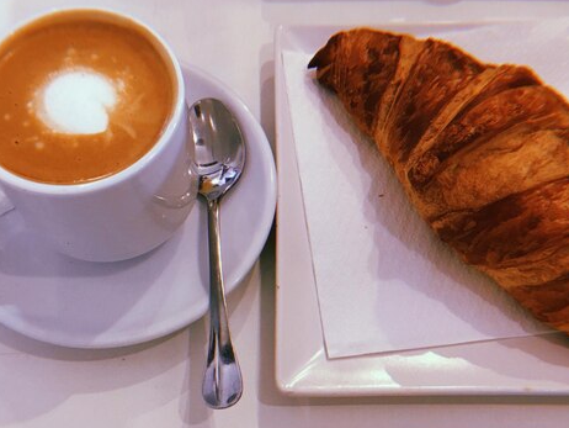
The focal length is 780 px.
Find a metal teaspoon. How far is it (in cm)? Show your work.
Position in the image: (212, 188)
Edges: (214, 99), (222, 407)
Apparent size = √((222 - 214)² + (407 - 99)²) = 308 px
Actual size ≈ 13.2 cm
Distance from the camera = focal length × actual size / apparent size = 780 × 13.2 / 308 = 33.4 cm
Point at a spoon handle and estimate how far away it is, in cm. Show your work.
Position in the image: (218, 327)
Edges: (213, 201), (223, 406)
Apparent size = √((223 - 213)² + (406 - 201)²) = 205 px
Actual size ≈ 7.7 cm
Distance from the camera = focal length × actual size / apparent size = 780 × 7.7 / 205 = 29.3 cm
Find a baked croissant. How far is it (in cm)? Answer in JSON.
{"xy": [499, 179], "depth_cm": 31.3}
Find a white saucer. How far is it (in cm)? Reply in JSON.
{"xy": [121, 285], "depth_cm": 31.2}
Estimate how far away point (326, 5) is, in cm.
41.5
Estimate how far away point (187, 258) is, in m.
0.319
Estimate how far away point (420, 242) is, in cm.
34.1
